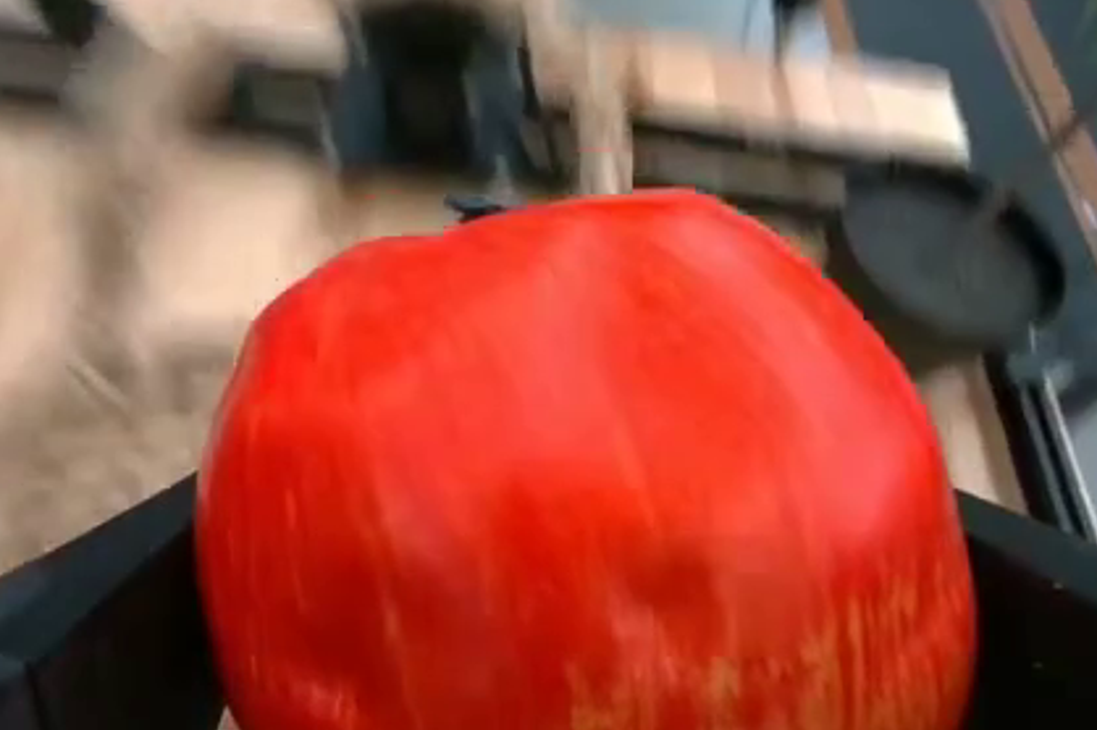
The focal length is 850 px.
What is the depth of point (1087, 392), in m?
0.509
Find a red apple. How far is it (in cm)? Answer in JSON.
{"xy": [578, 502], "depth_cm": 6.8}
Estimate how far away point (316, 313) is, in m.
0.083
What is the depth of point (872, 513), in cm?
7.0
